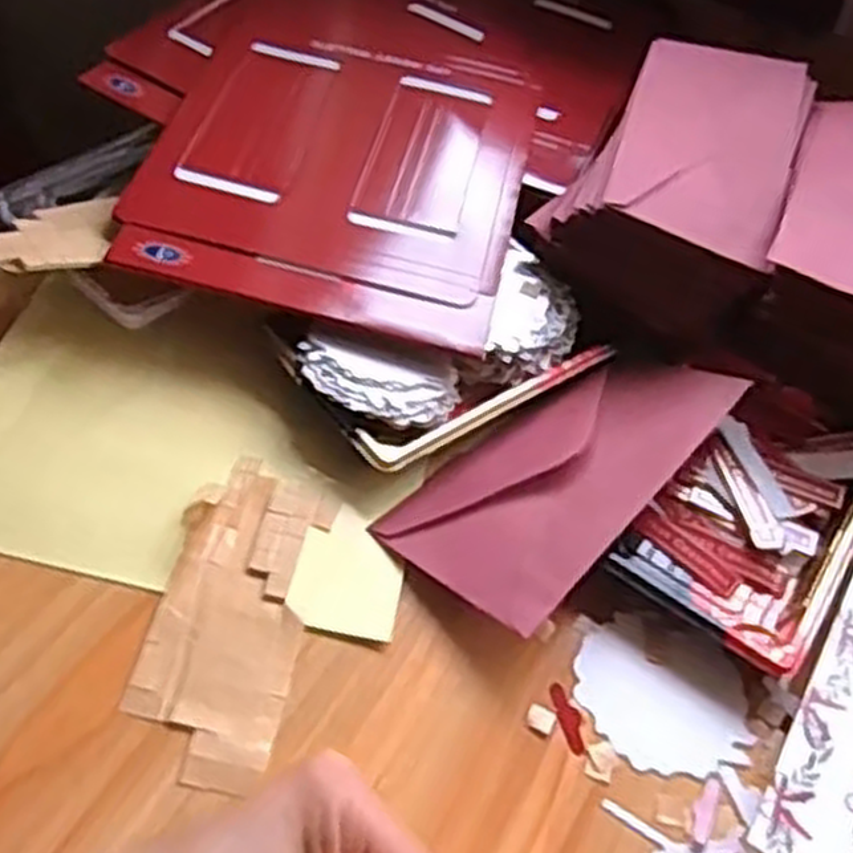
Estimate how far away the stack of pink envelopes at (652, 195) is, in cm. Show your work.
Opposite edges: (787, 59), (604, 320)
Physical span ≈ 18.7 cm
Span in pixels = √((787 - 604)² + (320 - 59)²) = 319 px
Focal length ≈ 1030 px
Depth = focal length × physical span / span in pixels = 1030 × 18.7 / 319 = 60.4 cm
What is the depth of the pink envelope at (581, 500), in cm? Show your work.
Opposite edges: (682, 365), (470, 606)
Physical span ≈ 15.0 cm
Span in pixels = √((682 - 470)² + (606 - 365)²) = 321 px
Depth = focal length × physical span / span in pixels = 1030 × 15.0 / 321 = 48.1 cm
